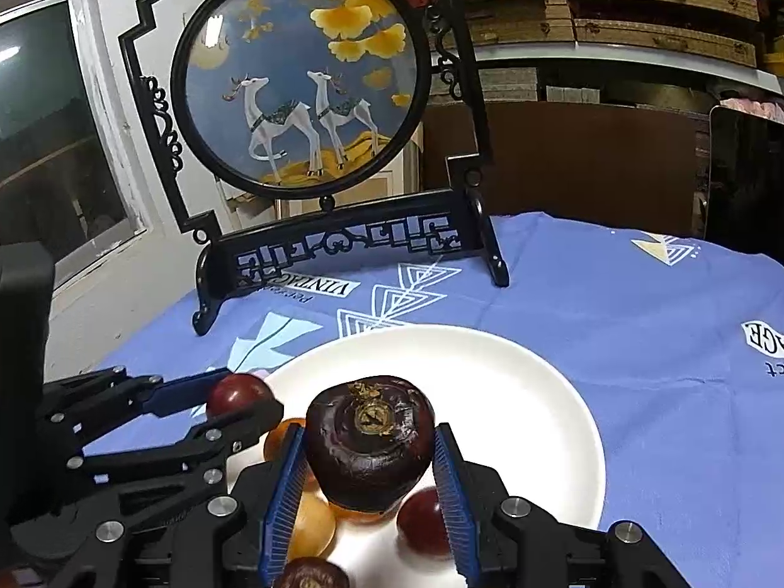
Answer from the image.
Before I do anything, I need to know how wide the dark chestnut @ (369, 430) is. Somewhere near 3.9 centimeters.
Estimate the distance from the camera to the blue cloth @ (653, 351). Around 27.1 centimeters.
What's the distance to the dark chestnut @ (369, 430) from the camera position? Maybe 11.3 centimeters.
How far would I have to move to get from the blue cloth @ (653, 351) to the dark fruit @ (313, 587) in a straight line? roughly 31.4 centimeters
